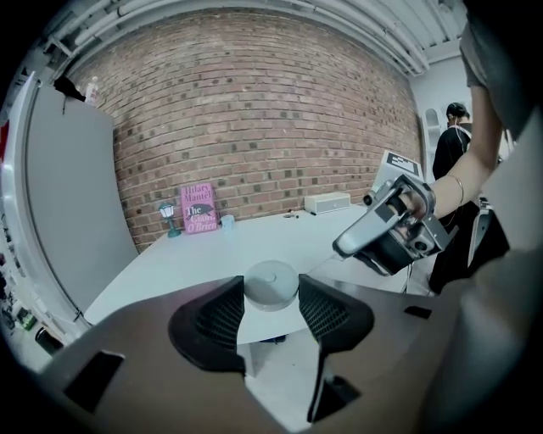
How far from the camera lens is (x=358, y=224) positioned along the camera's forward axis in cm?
11.9

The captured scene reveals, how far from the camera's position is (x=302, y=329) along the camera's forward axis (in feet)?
0.534

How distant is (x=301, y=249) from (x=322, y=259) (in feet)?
0.250

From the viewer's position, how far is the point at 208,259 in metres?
0.373

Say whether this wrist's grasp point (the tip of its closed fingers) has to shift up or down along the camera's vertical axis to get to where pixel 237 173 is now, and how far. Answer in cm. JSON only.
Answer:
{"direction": "up", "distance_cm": 27.6}

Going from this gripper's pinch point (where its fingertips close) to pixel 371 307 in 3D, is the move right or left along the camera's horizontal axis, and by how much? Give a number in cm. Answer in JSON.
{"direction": "right", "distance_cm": 3.6}

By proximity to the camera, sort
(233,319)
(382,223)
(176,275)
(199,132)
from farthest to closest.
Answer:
(199,132) > (176,275) > (382,223) > (233,319)

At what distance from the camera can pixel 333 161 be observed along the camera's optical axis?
2.568 feet

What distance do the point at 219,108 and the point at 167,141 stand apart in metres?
0.327

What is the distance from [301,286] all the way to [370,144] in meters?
1.276

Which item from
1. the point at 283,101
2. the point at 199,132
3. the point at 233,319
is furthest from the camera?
the point at 283,101

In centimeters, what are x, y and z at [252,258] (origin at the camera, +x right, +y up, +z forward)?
(-5.5, -13.1, 36.6)

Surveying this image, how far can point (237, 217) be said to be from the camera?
712 mm

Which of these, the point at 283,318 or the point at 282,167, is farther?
the point at 282,167

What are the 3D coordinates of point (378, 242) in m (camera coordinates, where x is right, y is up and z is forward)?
(0.131, -0.033, 0.127)

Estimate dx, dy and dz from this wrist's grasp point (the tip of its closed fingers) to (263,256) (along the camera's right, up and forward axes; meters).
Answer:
(-0.031, -0.071, 0.263)

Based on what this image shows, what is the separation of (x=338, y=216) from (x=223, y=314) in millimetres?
656

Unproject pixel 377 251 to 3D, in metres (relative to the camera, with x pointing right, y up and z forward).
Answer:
(0.134, -0.046, 0.130)

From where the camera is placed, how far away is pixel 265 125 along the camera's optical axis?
0.622m

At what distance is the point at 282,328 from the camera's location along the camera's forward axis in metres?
0.168

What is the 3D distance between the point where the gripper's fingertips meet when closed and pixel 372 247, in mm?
124

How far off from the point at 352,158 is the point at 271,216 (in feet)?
2.446

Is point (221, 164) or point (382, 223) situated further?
point (221, 164)

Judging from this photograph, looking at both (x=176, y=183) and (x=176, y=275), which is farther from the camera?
(x=176, y=183)

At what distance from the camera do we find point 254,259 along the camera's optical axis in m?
0.360

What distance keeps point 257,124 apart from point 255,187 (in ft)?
1.166

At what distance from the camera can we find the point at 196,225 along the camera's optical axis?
0.576 m
